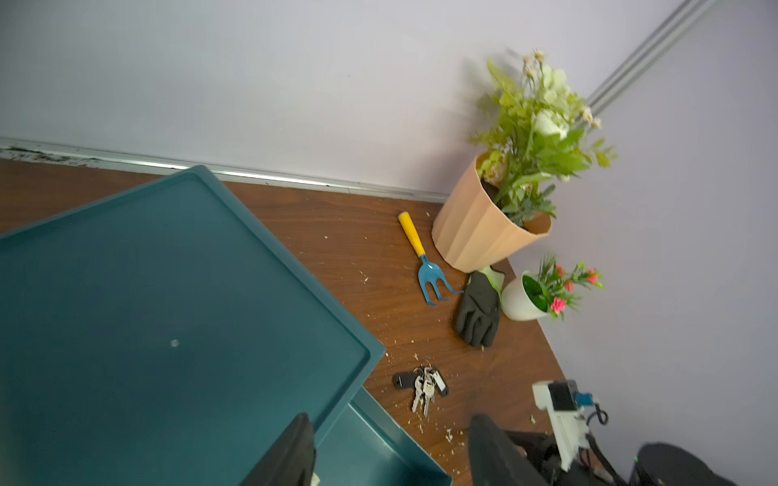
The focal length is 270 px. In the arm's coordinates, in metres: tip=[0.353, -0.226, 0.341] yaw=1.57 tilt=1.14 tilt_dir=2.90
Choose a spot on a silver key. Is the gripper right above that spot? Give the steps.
Silver key: at (419, 382)
Going straight down, the gripper lands at: (316, 440)
Offset right in the picture ≈ 0.218 m
Offset up in the picture ≈ 0.097 m
Picture right, in the arm's axes = (cos(yaw), sin(yaw)) = (cos(1.57), sin(1.57)) = (0.001, 1.000)
Picture up, in the arm's axes = (-sin(yaw), cos(yaw)) = (-1.000, 0.001)
Move = offset right · picture right + offset up · picture up = 0.218 · (0.001, 1.000) + 0.097 · (-1.000, 0.001) = (-0.097, 0.218) m
New position = tip + move = (0.353, -0.226) + (-0.097, 0.218) = (0.256, -0.008) m
Length of the move = √((-0.097)² + 0.218²) = 0.239 m
Lined up (within 0.02 m)? 0.239 ≥ 0.02, so no
